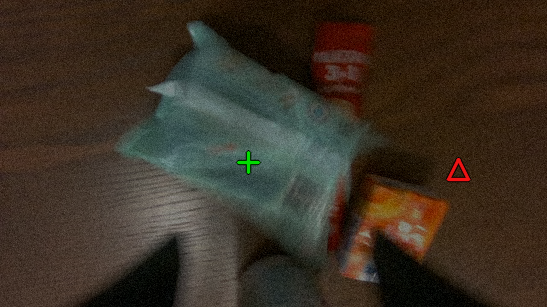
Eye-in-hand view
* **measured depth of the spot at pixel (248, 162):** 15.5 cm
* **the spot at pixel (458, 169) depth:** 20.6 cm
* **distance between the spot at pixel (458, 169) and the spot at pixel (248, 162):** 16.2 cm
